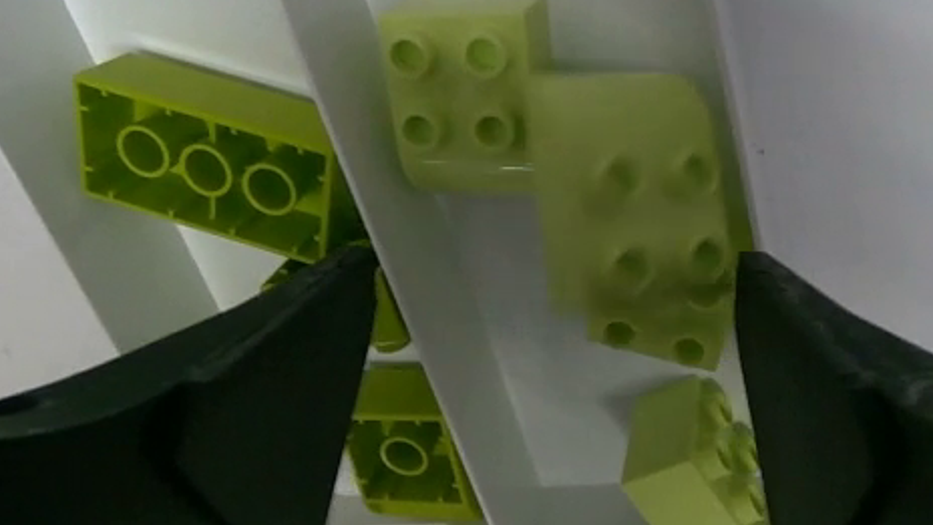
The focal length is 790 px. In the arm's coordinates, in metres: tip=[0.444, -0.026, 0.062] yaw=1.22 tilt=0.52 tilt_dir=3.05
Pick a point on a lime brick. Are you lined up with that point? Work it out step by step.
Lime brick: pixel (226, 155)
Going straight down, the gripper lands at: (570, 219)
Gap right in the picture ≈ -0.080 m
Gap up in the picture ≈ 0.010 m
Picture right, in the arm's axes = (cos(yaw), sin(yaw)) = (cos(1.22), sin(1.22)) = (0.344, 0.939)
Picture up, in the arm's axes = (-sin(yaw), cos(yaw)) = (-0.939, 0.344)
Move = gap right · picture right + gap up · picture up = -0.080 · (0.344, 0.939) + 0.010 · (-0.939, 0.344) = (-0.037, -0.072) m
Goal = tip + move = (0.444, -0.026) + (-0.037, -0.072) = (0.407, -0.098) m
Distance to move = √((-0.037)² + (-0.072)²) = 0.081 m
Lined up (within 0.02 m)? 0.081 ≥ 0.02, so no
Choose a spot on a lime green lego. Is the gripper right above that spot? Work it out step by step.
Lime green lego: pixel (463, 51)
Going straight down, the gripper lands at: (570, 219)
Gap right in the picture ≈ -0.021 m
Gap up in the picture ≈ 0.037 m
Picture right, in the arm's axes = (cos(yaw), sin(yaw)) = (cos(1.22), sin(1.22)) = (0.344, 0.939)
Picture up, in the arm's axes = (-sin(yaw), cos(yaw)) = (-0.939, 0.344)
Move = gap right · picture right + gap up · picture up = -0.021 · (0.344, 0.939) + 0.037 · (-0.939, 0.344) = (-0.042, -0.007) m
Goal = tip + move = (0.444, -0.026) + (-0.042, -0.007) = (0.402, -0.033) m
Distance to move = √((-0.042)² + (-0.007)²) = 0.043 m
Lined up (within 0.02 m)? 0.043 ≥ 0.02, so no
